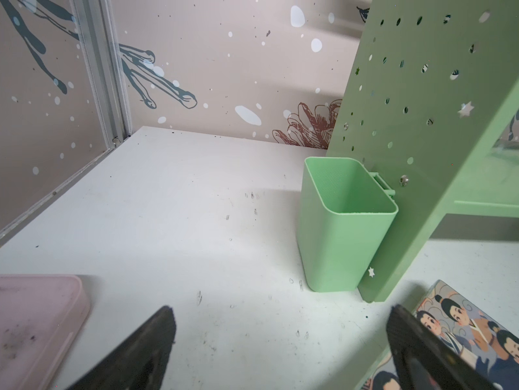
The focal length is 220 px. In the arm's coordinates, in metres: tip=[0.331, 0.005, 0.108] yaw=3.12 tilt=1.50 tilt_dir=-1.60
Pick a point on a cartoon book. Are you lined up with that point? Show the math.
Cartoon book: at (488, 347)
Going straight down, the gripper lands: below the image
Gap right in the image ≈ 0.187 m
Gap up in the image ≈ 0.036 m
Image right, in the arm's axes = (cos(yaw), sin(yaw)) = (cos(3.12), sin(3.12)) = (-1.000, 0.022)
Image up, in the arm's axes = (-sin(yaw), cos(yaw)) = (-0.022, -1.000)
Move = gap right · image right + gap up · image up = 0.187 · (-1.000, 0.022) + 0.036 · (-0.022, -1.000) = (-0.188, -0.032) m
Goal = tip + move = (0.331, 0.005) + (-0.188, -0.032) = (0.143, -0.027) m
Distance to move = √((-0.188)² + (-0.032)²) = 0.191 m
Lined up (within 0.02 m)? 0.191 ≥ 0.02, so no
